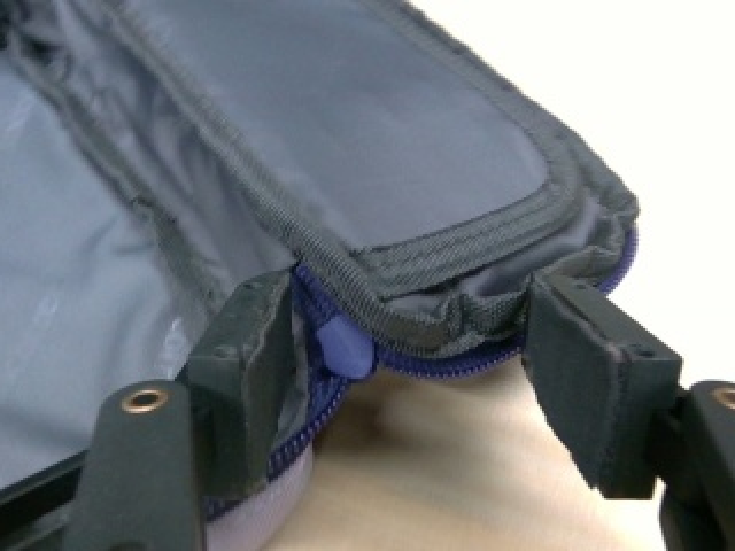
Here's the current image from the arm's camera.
Camera-to-pixel <458, 384> range? Round it.
=> Approximately 13 cm.
camera to pixel <550, 451> longer than camera to pixel <568, 92>?
=> No.
Next, the distance between pixel <550, 451> and pixel <637, 281>. Round it.
=> Approximately 6 cm.
I want to know how far pixel <47, 382> is from the camera. Round it.
=> Approximately 13 cm.
Give me the depth of pixel <637, 281>. Round it.
=> Approximately 14 cm.
In this photo, does pixel <570, 51> lie less than 13 cm from the point the shot was taken from?
=> No.
how far between pixel <568, 92> and pixel <435, 272>
Round it.
=> Approximately 12 cm.
I want to know how far pixel <570, 51> is from pixel <47, 382>. Round it.
=> Approximately 20 cm.
